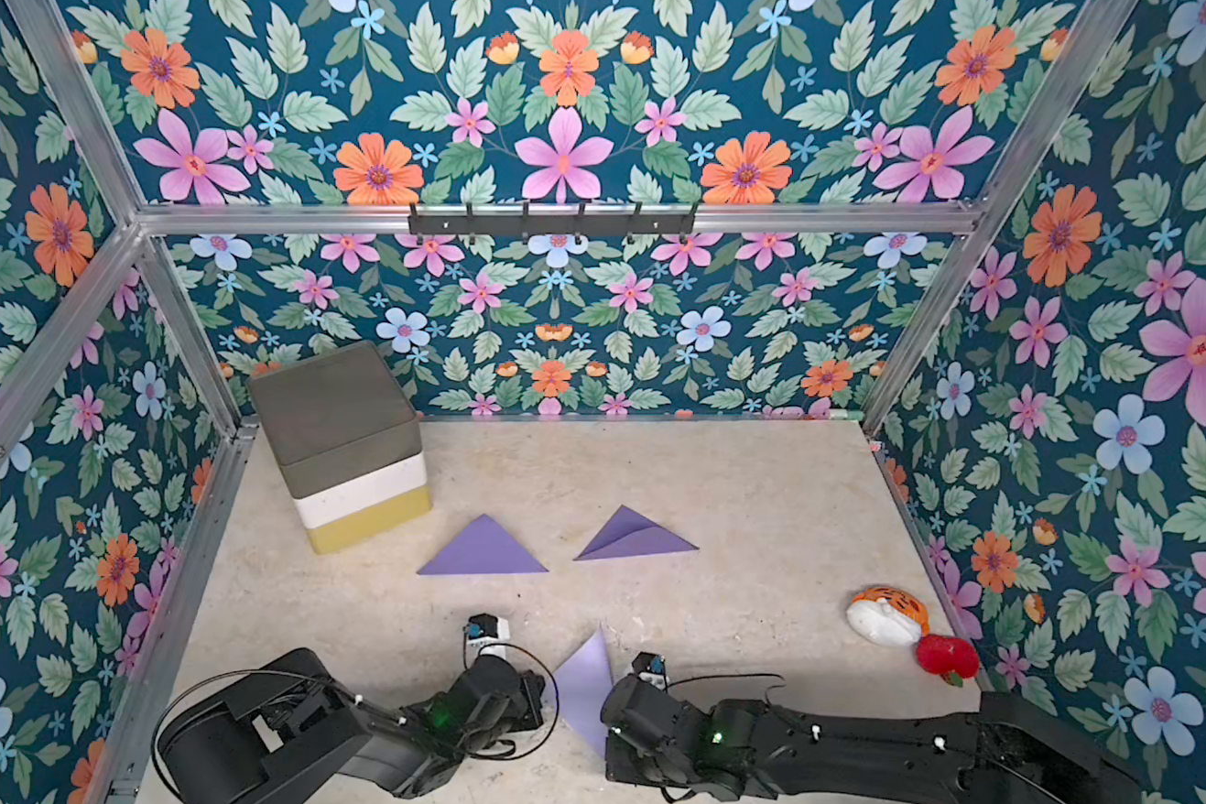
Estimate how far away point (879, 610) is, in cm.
91.4
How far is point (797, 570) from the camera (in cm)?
102.8
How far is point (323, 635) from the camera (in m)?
0.973
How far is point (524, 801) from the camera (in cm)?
82.6
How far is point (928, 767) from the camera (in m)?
0.475
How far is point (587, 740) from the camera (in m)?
0.860
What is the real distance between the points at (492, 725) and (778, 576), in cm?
53.4
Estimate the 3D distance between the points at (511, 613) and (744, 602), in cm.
34.8
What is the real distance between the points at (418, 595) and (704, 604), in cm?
42.6
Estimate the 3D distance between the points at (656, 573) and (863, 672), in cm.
30.9
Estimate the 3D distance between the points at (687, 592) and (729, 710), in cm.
38.8
